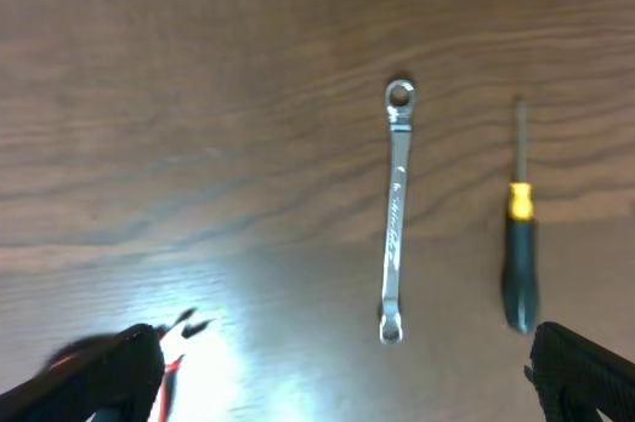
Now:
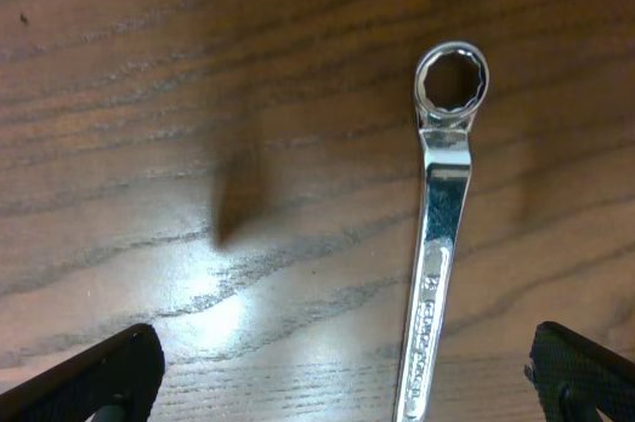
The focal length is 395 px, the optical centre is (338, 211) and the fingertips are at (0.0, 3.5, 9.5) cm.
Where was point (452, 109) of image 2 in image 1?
[402, 106]
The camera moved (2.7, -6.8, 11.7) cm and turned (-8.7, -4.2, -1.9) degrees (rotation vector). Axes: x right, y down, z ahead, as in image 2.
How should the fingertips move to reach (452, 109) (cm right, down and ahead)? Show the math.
Same point in image 1: (402, 106)
Lens distortion: small
Corrected for the turn = (402, 106) rotated by (8.7, 4.2, 1.9) degrees = (441, 39)
Disparity in y = 39 − 109 = -70 px
Pixels from centre = 39 − 211 = -172 px
Depth = (focal length × move down − pixels from centre × move ahead) ÷ disparity = (395 × (-6.8) − (-172) × 11.7) ÷ (-70) = (-2686 − (-2012.4)) ÷ (-70) = -673.6 ÷ (-70) = 9.6 cm
Right of the camera = (x − centre x) × depth ÷ focal length = (452 − 338) × 9.6 ÷ 395 = 2.8 cm
Down from the camera = (y − centre y) × depth ÷ focal length = (109 − 211) × 9.6 ÷ 395 = -2.5 cm
From the fingertips = (right, down, depth) − fingertips = (2.8, -2.5, 9.6) − (0.0, 3.5, 9.5) = (2.8, -6.0, 0.1) cm
Would closing now pinch that exact spot? no
